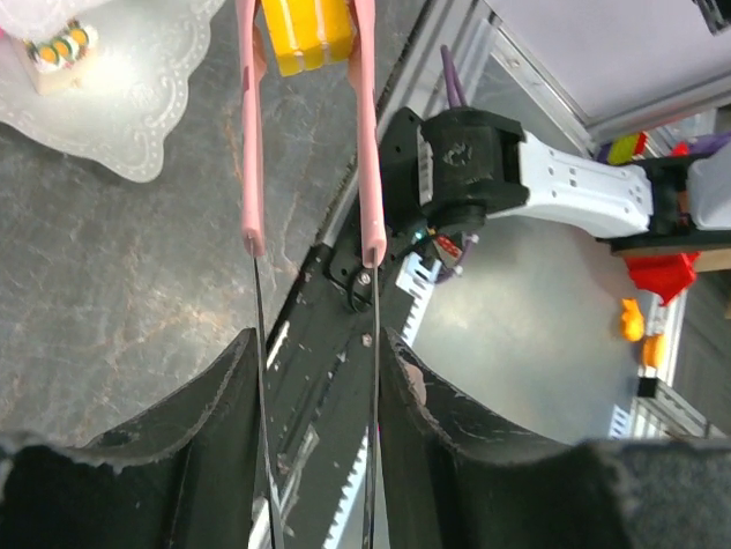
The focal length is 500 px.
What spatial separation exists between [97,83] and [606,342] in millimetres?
650

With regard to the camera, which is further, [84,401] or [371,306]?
[371,306]

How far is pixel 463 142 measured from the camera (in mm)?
363

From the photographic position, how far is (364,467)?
0.437 meters

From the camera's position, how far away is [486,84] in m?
0.593

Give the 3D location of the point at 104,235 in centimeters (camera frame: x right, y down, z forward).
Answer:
(-18.3, -2.7, 33.5)

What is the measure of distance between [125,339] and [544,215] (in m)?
0.351

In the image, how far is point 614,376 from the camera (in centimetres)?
68.1

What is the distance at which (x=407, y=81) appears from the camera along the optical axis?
1.711 feet

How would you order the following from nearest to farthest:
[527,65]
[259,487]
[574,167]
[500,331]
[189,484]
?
[189,484] → [259,487] → [574,167] → [500,331] → [527,65]

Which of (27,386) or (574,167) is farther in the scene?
(574,167)

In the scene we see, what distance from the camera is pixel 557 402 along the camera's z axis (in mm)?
604

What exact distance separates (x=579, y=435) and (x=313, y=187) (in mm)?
446

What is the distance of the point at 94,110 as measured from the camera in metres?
0.334

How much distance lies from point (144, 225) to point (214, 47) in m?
0.161

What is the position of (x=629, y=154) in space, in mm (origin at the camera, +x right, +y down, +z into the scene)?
(353, -161, 697)

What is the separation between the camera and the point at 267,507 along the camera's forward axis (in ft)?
1.239

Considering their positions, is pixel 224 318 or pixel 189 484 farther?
pixel 224 318

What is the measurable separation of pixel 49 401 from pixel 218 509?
29.3cm

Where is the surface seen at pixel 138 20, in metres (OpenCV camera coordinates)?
(-0.170, -0.190, 0.358)

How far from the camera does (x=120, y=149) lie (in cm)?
33.5

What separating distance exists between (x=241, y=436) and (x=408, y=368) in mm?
37

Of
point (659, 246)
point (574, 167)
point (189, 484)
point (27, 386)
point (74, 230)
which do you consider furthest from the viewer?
point (659, 246)
